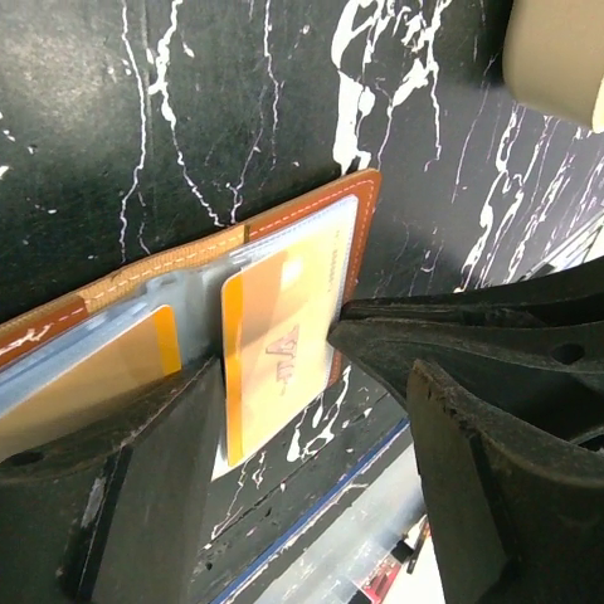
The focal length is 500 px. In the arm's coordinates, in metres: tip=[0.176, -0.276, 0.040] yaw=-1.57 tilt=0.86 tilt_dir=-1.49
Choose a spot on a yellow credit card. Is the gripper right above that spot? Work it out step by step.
Yellow credit card: pixel (282, 301)
Going straight down, the gripper lands at: (275, 341)
Offset right in the picture ≈ 0.004 m
Offset up in the picture ≈ 0.015 m
Picture right, in the arm's axes = (cos(yaw), sin(yaw)) = (cos(-1.57), sin(-1.57)) = (0.001, -1.000)
Picture up, in the arm's axes = (-sin(yaw), cos(yaw)) = (1.000, 0.001)
Move = offset right × picture right + offset up × picture up = 0.004 × (0.001, -1.000) + 0.015 × (1.000, 0.001) = (0.015, -0.004) m
Goal = tip + move = (0.176, -0.276) + (0.015, -0.004) = (0.191, -0.280) m
Length of the move = √(0.015² + (-0.004)²) = 0.016 m
Lined up (within 0.02 m)? 0.016 < 0.02, so yes
